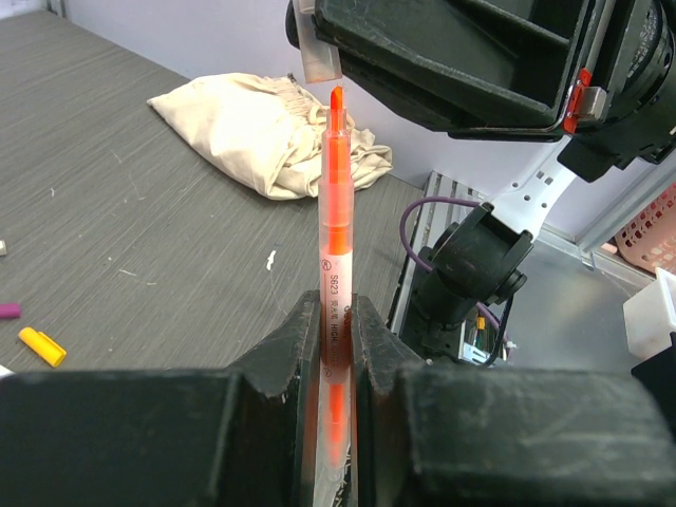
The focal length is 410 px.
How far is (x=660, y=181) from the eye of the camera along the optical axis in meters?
0.605

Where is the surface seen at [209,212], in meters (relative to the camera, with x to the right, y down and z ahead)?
(-0.156, -0.051, 0.500)

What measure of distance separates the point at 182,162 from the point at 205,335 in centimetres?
26.2

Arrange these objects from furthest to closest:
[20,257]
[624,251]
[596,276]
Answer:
[624,251] → [596,276] → [20,257]

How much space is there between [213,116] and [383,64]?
507 millimetres

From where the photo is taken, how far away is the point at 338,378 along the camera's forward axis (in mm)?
135

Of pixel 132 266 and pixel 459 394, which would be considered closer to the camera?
pixel 459 394

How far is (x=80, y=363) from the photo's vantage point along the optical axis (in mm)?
342

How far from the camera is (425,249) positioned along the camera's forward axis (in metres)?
0.563

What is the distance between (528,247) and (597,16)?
0.293m

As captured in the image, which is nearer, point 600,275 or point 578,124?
point 578,124

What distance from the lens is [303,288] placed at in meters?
0.470

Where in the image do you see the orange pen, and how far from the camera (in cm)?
[335,200], 11.3 cm

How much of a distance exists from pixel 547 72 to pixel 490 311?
0.453m

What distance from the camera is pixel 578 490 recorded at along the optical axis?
29 mm

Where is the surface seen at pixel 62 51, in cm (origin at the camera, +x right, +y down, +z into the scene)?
(-42.0, -31.1, 62.3)

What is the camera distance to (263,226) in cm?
51.4

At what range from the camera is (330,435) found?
0.149 meters
